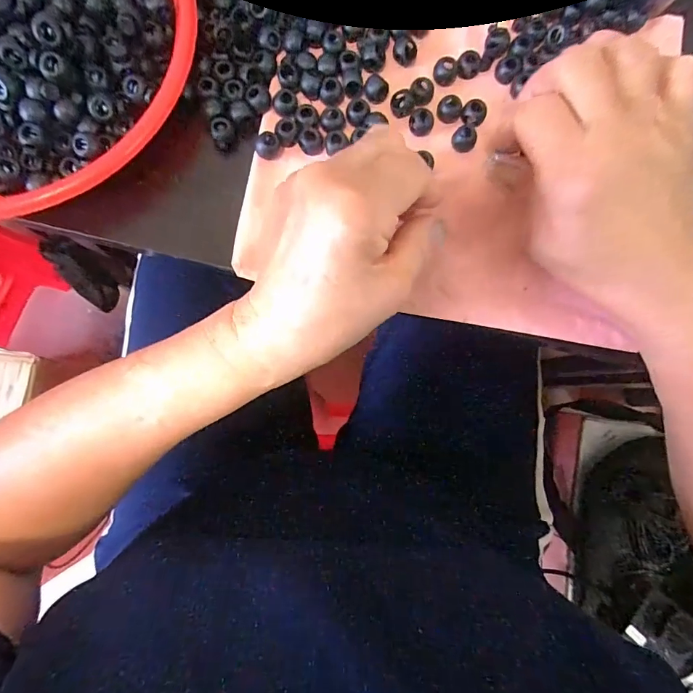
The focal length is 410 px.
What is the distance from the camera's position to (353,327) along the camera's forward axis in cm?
19.2

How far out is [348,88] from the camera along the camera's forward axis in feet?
0.861

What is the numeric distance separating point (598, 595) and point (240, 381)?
1.772 ft

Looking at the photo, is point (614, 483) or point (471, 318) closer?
point (471, 318)

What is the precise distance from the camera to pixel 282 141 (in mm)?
255

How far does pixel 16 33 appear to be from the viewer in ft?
0.718

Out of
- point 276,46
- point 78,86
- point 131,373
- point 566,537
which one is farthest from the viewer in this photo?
point 566,537

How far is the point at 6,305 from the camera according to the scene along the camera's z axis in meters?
0.854

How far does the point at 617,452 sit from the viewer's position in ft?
1.784

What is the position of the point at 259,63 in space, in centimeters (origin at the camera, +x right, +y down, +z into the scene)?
(-5.4, -17.6, 25.7)

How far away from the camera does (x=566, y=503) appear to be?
545 millimetres

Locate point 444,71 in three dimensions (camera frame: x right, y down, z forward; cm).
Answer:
(6.4, -17.9, 26.9)

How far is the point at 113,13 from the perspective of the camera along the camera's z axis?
0.783ft

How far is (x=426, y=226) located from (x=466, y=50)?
15.1 cm

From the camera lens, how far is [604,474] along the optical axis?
54.2 cm

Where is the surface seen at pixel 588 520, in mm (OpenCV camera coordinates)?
(310, 223, 531)

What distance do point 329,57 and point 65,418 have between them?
261 millimetres

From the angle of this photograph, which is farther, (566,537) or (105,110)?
(566,537)

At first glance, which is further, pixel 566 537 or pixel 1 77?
pixel 566 537

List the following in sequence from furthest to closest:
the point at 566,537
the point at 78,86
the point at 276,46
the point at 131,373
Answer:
the point at 566,537 → the point at 276,46 → the point at 78,86 → the point at 131,373

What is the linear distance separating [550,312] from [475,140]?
0.394 feet

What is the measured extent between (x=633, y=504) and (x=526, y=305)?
435mm

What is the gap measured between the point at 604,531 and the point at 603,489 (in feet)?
0.165
